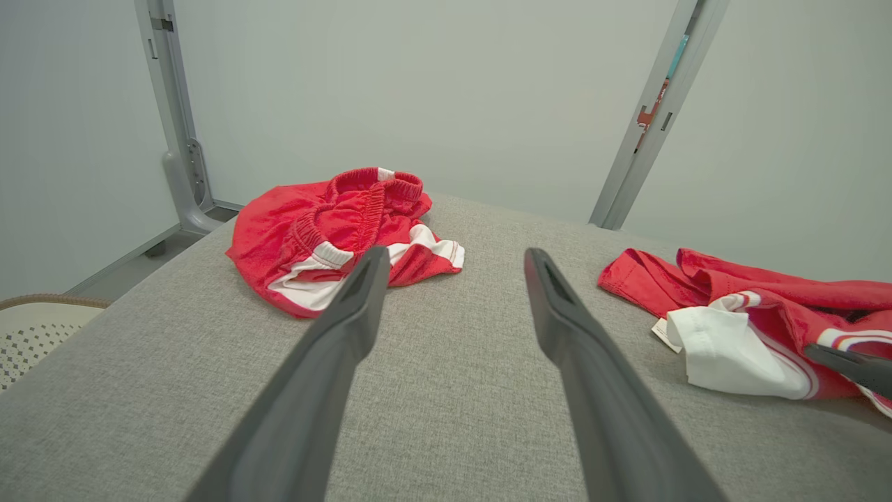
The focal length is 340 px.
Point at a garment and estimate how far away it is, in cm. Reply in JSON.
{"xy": [308, 227], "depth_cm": 23.7}
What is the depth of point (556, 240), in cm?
39.7
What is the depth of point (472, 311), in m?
0.272
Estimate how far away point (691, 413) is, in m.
0.220
